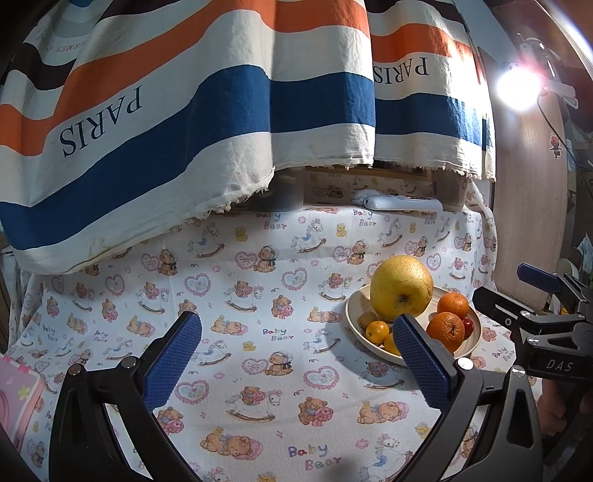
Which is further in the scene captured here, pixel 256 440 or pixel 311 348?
pixel 311 348

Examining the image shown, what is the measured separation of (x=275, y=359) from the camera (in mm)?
232

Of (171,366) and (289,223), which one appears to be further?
(289,223)

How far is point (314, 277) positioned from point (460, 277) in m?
0.299

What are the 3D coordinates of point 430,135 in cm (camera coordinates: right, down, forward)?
(19.6, -16.2, 25.9)

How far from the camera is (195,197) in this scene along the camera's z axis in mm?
172

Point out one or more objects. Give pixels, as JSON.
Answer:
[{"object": "pink box", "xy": [16, 400]}]

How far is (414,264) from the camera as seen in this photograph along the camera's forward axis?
258 mm

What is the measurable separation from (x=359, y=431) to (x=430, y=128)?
374mm

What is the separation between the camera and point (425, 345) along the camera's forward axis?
71mm

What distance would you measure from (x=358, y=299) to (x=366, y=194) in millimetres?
199

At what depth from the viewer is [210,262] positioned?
276 mm

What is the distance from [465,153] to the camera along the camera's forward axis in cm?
25.3

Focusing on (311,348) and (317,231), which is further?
(317,231)

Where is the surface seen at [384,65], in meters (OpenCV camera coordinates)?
(0.155, -0.319, 0.281)

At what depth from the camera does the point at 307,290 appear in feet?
1.047

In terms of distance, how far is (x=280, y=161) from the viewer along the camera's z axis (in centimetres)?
24.0

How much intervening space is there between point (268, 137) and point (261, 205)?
0.124m
